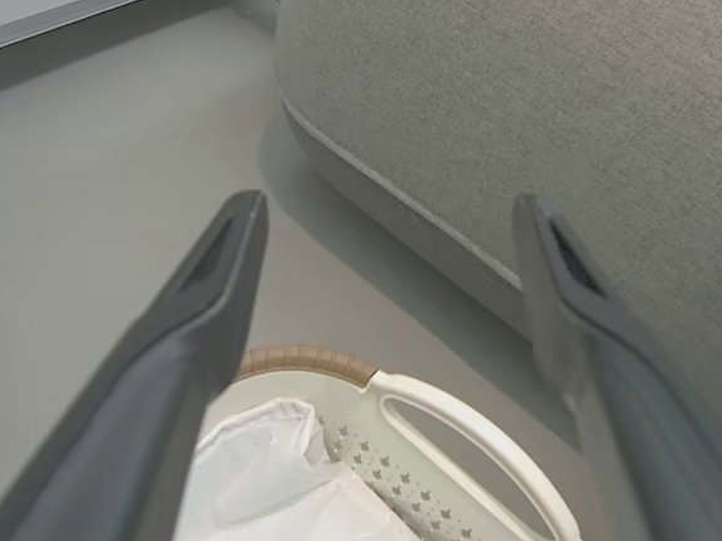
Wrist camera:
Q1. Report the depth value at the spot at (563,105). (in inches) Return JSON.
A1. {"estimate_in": 12.1}

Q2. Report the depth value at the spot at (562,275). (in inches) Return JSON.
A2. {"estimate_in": 3.5}

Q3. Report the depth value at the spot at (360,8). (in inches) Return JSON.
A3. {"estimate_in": 13.9}

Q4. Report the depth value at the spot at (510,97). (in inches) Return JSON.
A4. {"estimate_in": 12.7}

